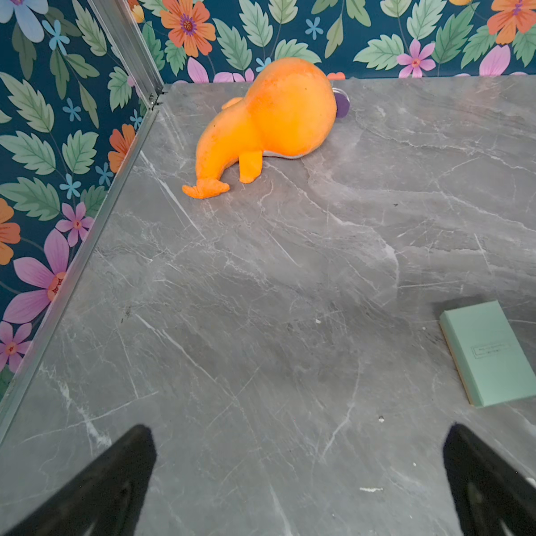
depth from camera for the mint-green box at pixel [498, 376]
The mint-green box at pixel [498, 376] sits about 10.0 inches away.

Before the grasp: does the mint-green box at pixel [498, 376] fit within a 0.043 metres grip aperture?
no

